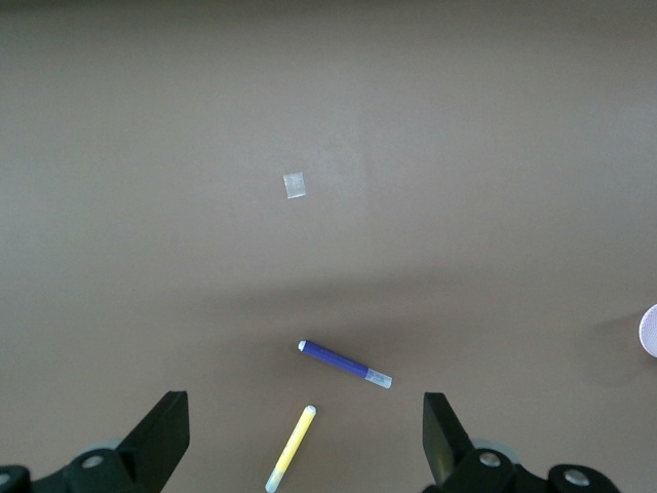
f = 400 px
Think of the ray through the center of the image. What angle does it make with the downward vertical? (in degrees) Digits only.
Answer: 5
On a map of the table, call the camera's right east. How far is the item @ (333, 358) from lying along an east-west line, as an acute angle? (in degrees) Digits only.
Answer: 26
